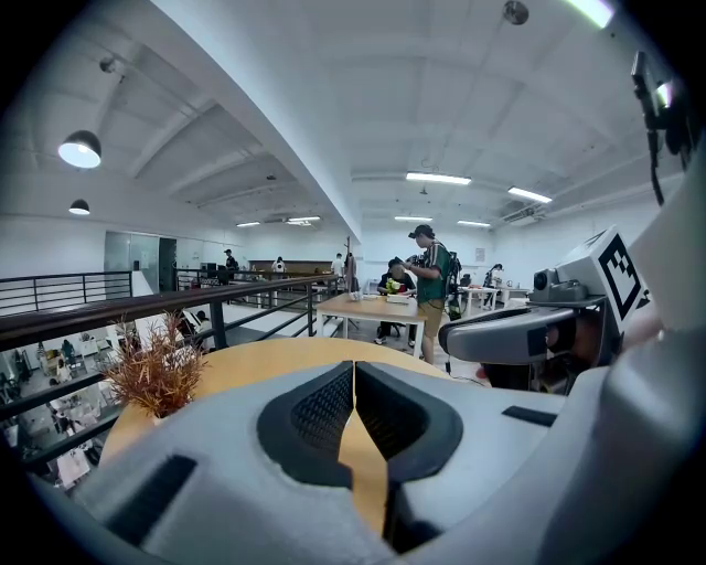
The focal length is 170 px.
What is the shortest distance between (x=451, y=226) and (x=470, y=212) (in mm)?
899

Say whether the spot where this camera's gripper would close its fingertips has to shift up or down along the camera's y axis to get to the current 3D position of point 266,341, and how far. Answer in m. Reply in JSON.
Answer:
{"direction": "down", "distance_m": 0.228}

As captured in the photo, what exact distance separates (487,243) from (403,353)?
279.71 inches

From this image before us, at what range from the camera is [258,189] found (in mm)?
4031

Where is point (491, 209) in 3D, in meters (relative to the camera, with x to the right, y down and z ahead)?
(4.869, -2.530, 4.615)

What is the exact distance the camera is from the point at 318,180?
182.5cm

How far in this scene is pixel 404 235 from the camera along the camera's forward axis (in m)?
5.558

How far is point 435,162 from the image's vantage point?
296.4 centimetres

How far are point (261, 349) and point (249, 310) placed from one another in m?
3.598

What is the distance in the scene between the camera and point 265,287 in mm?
1090

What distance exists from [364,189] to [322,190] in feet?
9.321

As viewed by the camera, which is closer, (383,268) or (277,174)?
(277,174)

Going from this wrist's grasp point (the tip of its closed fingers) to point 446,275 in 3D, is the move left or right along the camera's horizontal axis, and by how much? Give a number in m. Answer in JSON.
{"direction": "right", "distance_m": 0.934}

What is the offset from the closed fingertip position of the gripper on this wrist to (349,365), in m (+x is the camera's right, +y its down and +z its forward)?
(-0.011, 0.000, -0.012)

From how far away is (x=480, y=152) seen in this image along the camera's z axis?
233.2 cm

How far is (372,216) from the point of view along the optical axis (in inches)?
221.06

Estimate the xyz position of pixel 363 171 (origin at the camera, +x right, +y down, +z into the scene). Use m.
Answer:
(0.246, -2.635, 3.594)

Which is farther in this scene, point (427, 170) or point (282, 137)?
point (427, 170)

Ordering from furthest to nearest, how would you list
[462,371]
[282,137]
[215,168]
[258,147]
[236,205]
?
[236,205]
[215,168]
[258,147]
[462,371]
[282,137]

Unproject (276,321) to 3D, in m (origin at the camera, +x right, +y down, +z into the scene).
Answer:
(-1.517, 0.810, 3.069)

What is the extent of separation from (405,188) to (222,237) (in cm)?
653.1

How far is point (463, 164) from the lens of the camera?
2.846 m

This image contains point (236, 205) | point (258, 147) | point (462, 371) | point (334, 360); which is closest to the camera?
point (334, 360)

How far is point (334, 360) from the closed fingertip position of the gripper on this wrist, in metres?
0.552

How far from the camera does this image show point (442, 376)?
48.5 centimetres

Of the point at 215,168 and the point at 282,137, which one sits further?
the point at 215,168

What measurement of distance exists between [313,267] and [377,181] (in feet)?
11.075
